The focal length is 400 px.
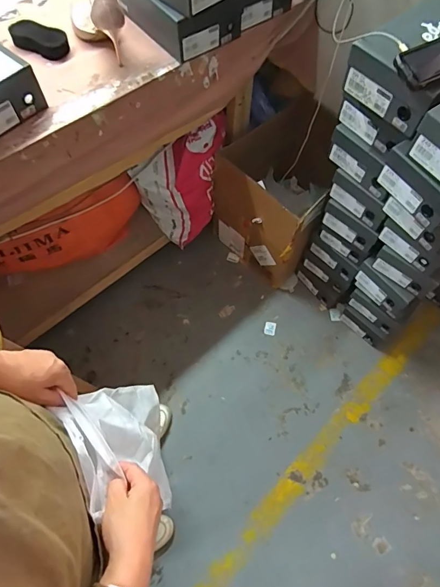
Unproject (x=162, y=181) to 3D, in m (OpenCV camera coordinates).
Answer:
(-0.163, -0.323, 1.171)

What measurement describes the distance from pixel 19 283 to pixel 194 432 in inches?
26.65

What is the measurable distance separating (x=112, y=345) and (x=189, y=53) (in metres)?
0.862

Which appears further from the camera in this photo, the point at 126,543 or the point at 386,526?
the point at 386,526

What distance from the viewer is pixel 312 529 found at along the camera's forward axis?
1.089 metres

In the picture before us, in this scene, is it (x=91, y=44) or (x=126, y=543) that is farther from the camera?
(x=91, y=44)

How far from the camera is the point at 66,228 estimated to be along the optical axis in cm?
108.3

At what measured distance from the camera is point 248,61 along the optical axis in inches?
39.56

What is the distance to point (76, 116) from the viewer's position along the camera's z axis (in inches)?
32.53

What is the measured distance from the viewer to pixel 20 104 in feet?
2.559

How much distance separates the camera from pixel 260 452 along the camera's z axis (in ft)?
3.890

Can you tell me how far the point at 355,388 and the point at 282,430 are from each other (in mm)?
270

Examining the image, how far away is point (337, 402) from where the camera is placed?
1237 millimetres

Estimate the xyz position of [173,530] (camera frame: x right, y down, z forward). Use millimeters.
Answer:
(-122, 639, 1097)

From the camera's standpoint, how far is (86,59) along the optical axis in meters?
0.897

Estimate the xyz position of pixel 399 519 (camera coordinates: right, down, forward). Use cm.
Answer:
(50.6, 63.5, 109.9)

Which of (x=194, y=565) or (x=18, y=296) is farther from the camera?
(x=18, y=296)

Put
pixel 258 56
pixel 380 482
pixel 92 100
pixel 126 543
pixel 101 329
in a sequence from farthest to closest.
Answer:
pixel 101 329 → pixel 380 482 → pixel 258 56 → pixel 92 100 → pixel 126 543

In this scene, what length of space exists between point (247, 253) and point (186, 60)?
0.645 metres

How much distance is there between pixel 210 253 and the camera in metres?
1.429

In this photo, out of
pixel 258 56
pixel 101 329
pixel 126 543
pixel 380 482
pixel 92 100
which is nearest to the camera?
pixel 126 543

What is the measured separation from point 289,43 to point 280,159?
0.392 meters
